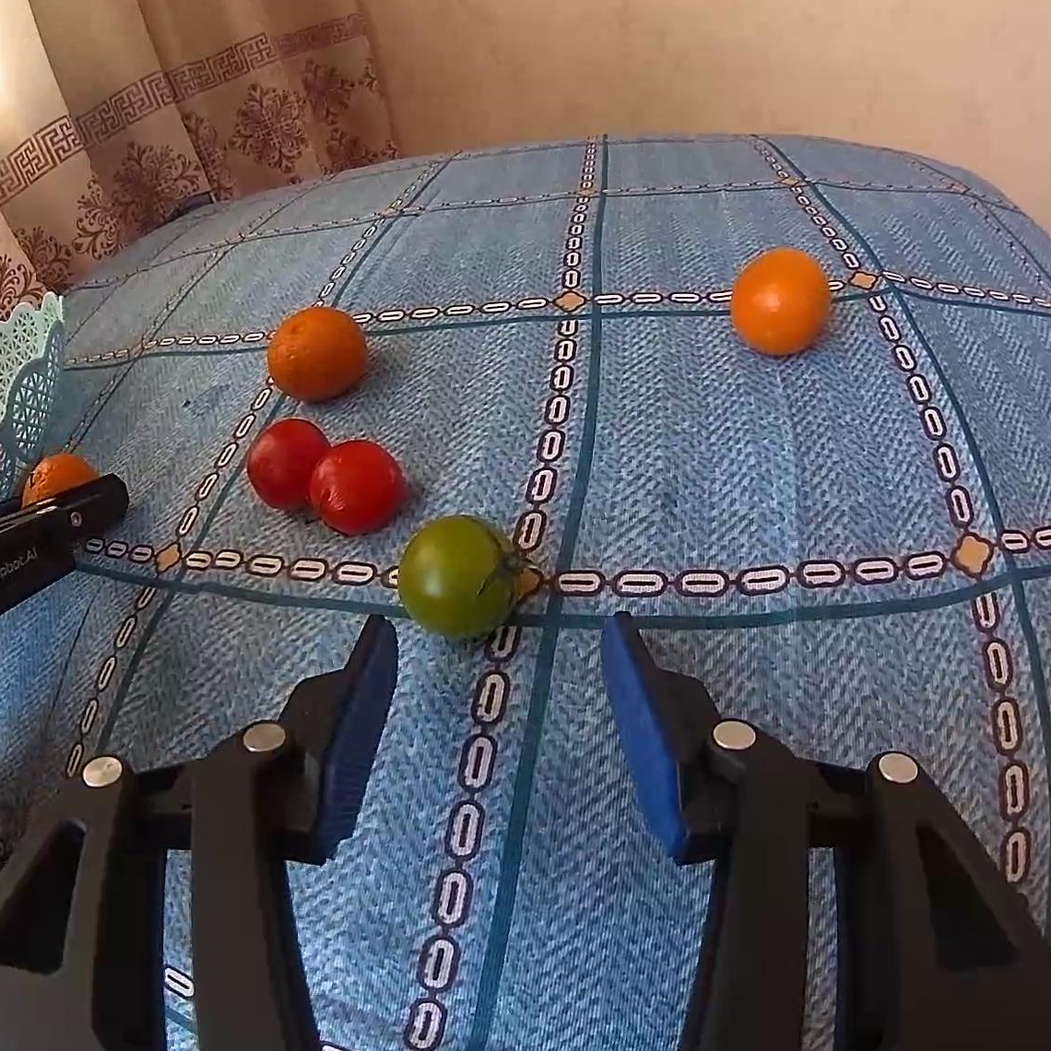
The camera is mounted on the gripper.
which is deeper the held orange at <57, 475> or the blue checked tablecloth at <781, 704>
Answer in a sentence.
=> Comparing the blue checked tablecloth at <781, 704> and the held orange at <57, 475>, the more distant object is the held orange.
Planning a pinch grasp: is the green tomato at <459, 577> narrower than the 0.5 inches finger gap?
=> no
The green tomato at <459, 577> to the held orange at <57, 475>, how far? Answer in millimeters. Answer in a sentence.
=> As the crow flies, the green tomato at <459, 577> to the held orange at <57, 475> is 173 millimeters.
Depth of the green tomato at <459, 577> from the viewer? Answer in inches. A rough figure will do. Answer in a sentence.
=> The camera is separated from the green tomato at <459, 577> by 5 inches.
